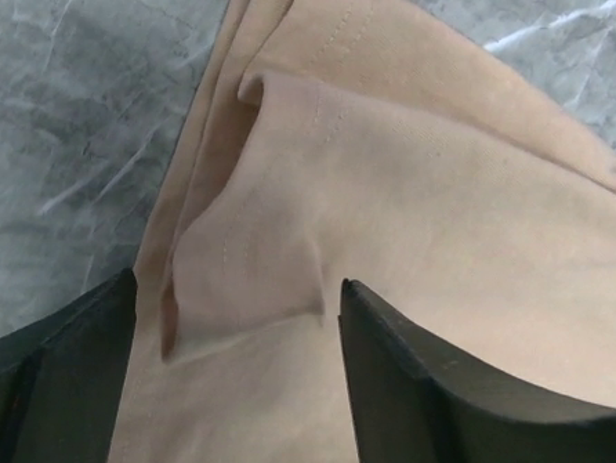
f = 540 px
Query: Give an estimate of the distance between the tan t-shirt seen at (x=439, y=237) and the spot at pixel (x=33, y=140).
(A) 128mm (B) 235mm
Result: A
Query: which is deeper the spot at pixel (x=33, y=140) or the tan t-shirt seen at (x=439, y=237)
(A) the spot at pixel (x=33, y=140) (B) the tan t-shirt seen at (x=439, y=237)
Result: B
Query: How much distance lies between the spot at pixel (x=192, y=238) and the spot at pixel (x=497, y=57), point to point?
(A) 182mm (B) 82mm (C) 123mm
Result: C
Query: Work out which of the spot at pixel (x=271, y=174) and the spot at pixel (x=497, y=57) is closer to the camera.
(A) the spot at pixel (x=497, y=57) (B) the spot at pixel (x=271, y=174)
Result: B
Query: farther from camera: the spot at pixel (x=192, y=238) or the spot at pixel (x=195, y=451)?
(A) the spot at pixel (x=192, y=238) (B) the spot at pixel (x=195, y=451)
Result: B
